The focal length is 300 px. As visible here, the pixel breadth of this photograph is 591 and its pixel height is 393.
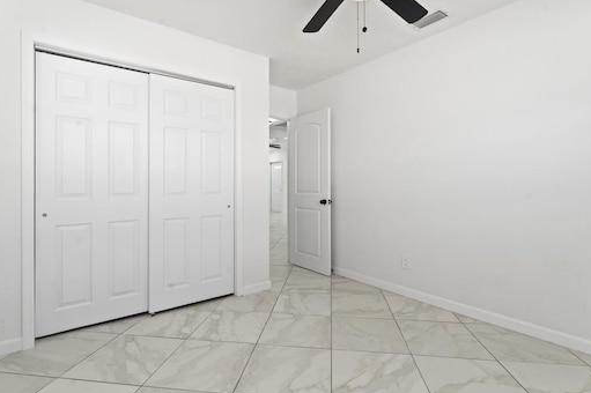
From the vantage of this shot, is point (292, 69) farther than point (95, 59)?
Yes

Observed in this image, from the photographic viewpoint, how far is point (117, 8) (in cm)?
229

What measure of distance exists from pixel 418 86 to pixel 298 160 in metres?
1.73

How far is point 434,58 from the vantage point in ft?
9.06

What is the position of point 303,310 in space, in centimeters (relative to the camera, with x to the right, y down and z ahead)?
(7, 102, 264)

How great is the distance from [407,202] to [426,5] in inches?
66.8

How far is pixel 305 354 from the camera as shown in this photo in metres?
1.93

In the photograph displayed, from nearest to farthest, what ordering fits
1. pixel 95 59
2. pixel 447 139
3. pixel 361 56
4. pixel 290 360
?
pixel 290 360 → pixel 95 59 → pixel 447 139 → pixel 361 56

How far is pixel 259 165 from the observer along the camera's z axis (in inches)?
122

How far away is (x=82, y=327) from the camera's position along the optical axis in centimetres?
223

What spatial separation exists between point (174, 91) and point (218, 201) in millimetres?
1066

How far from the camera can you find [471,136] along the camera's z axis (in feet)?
8.32

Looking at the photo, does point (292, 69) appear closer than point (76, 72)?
No

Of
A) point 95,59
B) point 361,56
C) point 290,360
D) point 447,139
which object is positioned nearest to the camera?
point 290,360

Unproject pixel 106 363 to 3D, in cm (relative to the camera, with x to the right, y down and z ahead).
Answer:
(-116, 103, 179)

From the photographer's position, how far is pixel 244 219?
3016mm

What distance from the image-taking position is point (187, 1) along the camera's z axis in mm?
2209

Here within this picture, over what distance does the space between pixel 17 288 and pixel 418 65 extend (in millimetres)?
3710

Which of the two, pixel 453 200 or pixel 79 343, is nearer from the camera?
pixel 79 343

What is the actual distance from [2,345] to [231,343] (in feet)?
4.84

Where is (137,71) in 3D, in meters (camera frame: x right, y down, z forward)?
(-1.33, -1.05, 2.47)

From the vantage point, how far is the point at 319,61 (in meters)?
3.29

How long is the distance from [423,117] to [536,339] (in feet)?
6.53
